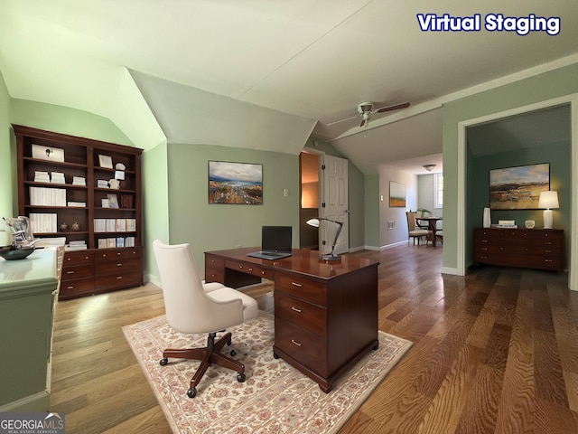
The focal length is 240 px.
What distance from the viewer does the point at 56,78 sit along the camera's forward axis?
2.85 meters

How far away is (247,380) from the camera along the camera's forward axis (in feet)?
5.17

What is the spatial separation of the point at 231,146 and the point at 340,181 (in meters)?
3.19

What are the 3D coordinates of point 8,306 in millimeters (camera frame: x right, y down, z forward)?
(-1280, 406, 1073)

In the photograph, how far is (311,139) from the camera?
550 cm

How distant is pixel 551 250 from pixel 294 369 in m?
5.02

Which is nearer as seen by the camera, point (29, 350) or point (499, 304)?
point (29, 350)

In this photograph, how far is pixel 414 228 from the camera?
804 cm

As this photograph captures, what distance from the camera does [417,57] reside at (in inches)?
108

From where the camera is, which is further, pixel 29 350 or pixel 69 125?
pixel 69 125

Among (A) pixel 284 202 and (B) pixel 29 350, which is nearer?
(B) pixel 29 350

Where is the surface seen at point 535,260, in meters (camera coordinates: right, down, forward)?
(4.31, 0.77, 4.12)

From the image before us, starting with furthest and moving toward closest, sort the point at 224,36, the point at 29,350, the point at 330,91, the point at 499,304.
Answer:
the point at 330,91 > the point at 499,304 > the point at 224,36 > the point at 29,350

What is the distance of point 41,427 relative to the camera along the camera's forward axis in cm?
113

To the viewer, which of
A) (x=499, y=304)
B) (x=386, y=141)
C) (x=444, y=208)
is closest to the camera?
(x=499, y=304)

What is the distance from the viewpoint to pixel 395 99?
3781 millimetres

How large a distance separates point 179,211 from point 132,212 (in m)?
1.13

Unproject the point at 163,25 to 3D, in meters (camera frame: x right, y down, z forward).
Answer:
(-1.13, -1.72, 2.12)

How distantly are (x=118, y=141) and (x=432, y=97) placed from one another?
525 centimetres

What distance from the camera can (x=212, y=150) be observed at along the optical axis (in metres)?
3.85

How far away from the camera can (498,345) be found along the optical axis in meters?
1.91

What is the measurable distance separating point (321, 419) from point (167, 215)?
315 cm

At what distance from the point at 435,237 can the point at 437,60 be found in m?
5.91
